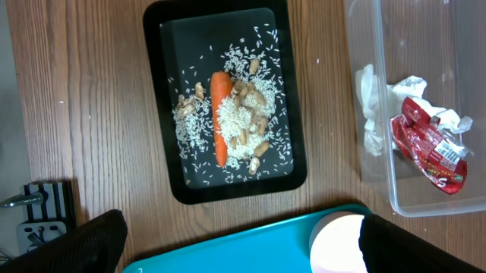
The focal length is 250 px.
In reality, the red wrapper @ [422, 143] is 51 millimeters wide.
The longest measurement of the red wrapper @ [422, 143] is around 119 millimeters.
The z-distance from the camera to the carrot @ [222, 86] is 330 millimeters.
